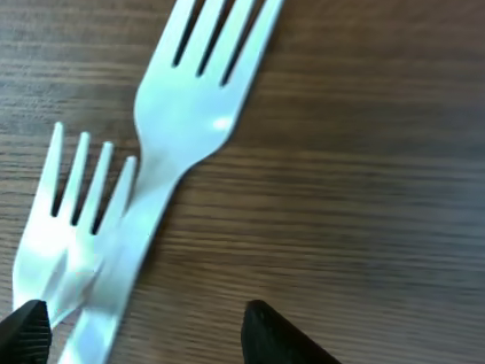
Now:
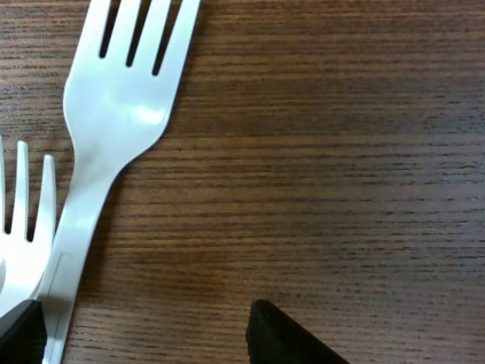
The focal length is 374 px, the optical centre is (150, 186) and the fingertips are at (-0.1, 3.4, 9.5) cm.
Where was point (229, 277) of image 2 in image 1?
[274, 282]
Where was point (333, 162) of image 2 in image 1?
[381, 180]
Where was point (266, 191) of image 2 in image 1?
[315, 203]
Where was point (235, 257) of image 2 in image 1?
[281, 263]
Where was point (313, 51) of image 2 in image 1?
[375, 73]
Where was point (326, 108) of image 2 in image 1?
[380, 129]
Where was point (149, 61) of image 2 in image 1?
[218, 73]
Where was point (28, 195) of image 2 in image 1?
[101, 192]
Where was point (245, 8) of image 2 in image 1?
[312, 31]
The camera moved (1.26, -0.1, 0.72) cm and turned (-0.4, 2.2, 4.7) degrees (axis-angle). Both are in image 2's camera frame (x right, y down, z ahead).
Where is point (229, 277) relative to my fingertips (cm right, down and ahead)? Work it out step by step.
Match in image 1: (274, 282)
Lens distortion: small
Corrected for the turn = (274, 282) rotated by (0.4, -2.2, -4.7) degrees = (265, 268)
Disparity in x = 265 - 229 = 36 px
Pixels from centre = 265 - 150 = 115 px
Depth = (focal length · move right - pixels from centre · move ahead) / disparity = (374 · 1.26 - 115 · 0.72) / 36 = (471.24 - 82.8) / 36 = 388.44 / 36 = 10.8 cm
Right of the camera = (x - centre x) · depth / focal length = (229 - 150) · 10.8 / 374 = 2.3 cm
Down from the camera = (y - centre y) · depth / focal length = (277 - 186) · 10.8 / 374 = 2.6 cm
Offset = (right, down, depth) - fingertips = (2.3, 2.6, 10.8) - (-0.1, 3.4, 9.5) = (2.4, -0.8, 1.3) cm
Between the fingers? maybe
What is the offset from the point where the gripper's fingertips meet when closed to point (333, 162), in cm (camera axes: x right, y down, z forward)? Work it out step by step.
Match in image 1: (381, 180)
Lens distortion: small, but the parallax is too slight for a reliable depth
Depth ≈ 10.1 cm
Right of the camera = (x - centre x) · depth / focal length = (333 - 150) · 10.1 / 374 = 4.9 cm
Down from the camera = (y - centre y) · depth / focal length = (162 - 186) · 10.1 / 374 = -0.6 cm
Offset = (right, down, depth) - fingertips = (4.9, -0.6, 10.1) - (-0.1, 3.4, 9.5) = (5.0, -4.0, 0.6) cm
Between the fingers? no
